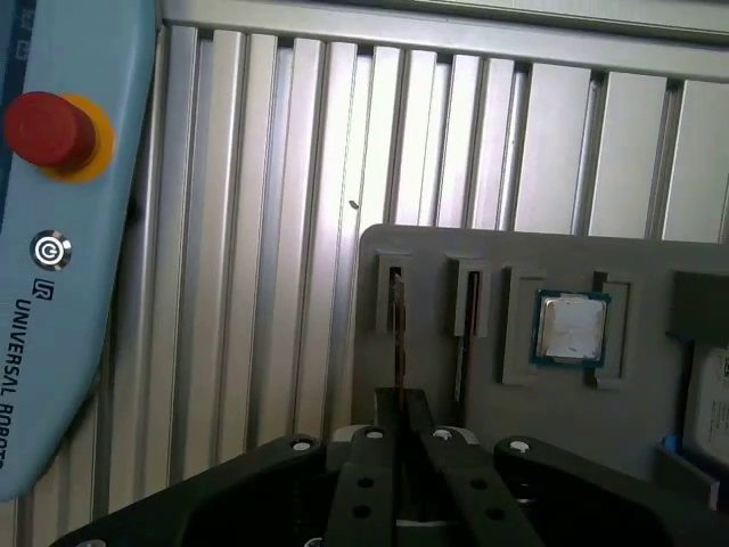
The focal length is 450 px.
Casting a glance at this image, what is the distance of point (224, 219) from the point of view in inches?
9.00

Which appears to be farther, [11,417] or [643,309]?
[643,309]

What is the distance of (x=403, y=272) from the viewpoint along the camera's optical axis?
0.207 meters

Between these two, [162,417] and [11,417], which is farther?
[162,417]

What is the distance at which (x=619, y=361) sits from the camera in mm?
221

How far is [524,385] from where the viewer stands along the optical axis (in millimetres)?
229

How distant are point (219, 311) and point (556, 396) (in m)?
0.179

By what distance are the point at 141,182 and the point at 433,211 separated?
0.148 meters

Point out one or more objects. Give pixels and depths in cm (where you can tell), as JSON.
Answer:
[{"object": "silver processor chip", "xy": [572, 328], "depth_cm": 21.6}, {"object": "ram", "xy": [398, 343]}, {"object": "grey parts tray", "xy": [649, 256], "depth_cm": 22.6}, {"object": "teach pendant", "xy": [68, 343], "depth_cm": 20.0}]

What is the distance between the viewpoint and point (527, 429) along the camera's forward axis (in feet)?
0.759

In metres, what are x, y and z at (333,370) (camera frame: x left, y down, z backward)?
(0.017, 0.048, -0.236)

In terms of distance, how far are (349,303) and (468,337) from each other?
0.209 ft

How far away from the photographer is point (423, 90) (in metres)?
0.225

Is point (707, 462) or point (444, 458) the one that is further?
point (707, 462)

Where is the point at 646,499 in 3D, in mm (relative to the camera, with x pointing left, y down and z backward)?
(-55, 43, -88)

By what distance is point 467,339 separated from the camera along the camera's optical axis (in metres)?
0.207

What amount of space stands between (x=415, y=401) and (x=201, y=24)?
20.6 cm

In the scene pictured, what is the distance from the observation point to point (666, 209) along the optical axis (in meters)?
0.231
